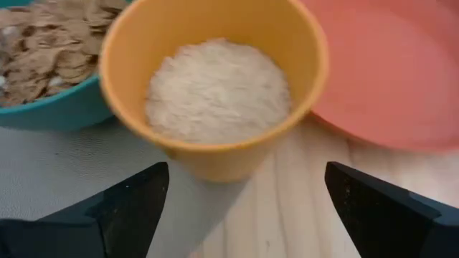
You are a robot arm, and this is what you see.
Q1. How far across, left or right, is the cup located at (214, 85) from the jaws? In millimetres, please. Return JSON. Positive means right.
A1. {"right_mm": -17}

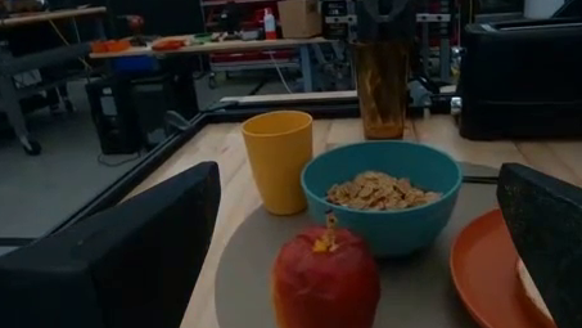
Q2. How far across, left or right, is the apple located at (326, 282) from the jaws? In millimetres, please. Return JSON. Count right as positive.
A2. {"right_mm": -13}

